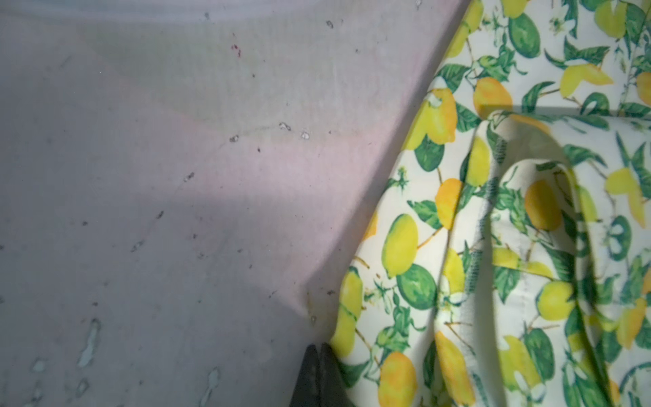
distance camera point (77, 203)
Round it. 3 in
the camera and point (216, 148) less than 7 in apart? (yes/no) Yes
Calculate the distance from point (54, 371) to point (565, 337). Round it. 8 in
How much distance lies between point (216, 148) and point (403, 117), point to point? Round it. 3 in
